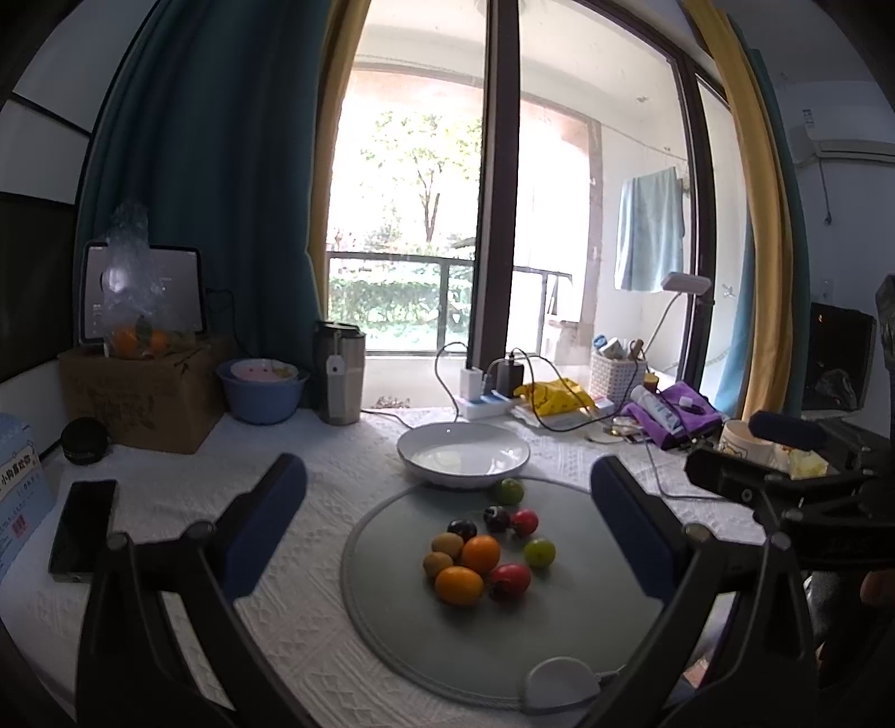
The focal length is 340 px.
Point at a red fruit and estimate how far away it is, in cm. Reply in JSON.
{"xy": [508, 582], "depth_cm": 22.2}
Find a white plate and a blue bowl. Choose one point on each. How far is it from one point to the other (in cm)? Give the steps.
White plate: pixel (470, 456), depth ≈ 47.1 cm
Blue bowl: pixel (256, 402), depth ≈ 47.0 cm
Offset across the image ≈ 33.4 cm
Depth offset = 47.1 - 47.0 = 0.1 cm
Total distance = sqrt(offset across the image^2 + depth offset^2) = sqrt(33.4^2 + 0.1^2) = 33.4 cm
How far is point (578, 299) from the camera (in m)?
2.35
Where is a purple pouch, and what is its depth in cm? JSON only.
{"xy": [694, 423], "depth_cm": 49.9}
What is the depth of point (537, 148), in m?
2.00
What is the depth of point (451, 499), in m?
0.37
